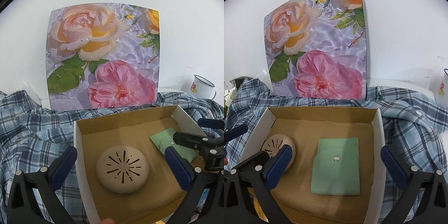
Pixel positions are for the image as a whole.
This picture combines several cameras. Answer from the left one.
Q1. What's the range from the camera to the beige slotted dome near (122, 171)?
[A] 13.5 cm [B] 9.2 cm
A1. A

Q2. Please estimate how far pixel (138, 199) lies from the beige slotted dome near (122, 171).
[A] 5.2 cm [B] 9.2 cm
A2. A

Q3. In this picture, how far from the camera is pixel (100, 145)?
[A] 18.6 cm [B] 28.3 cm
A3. A

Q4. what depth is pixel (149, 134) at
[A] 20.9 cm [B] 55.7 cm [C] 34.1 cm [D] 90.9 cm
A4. A

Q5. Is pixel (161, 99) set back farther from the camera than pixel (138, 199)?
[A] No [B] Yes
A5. B

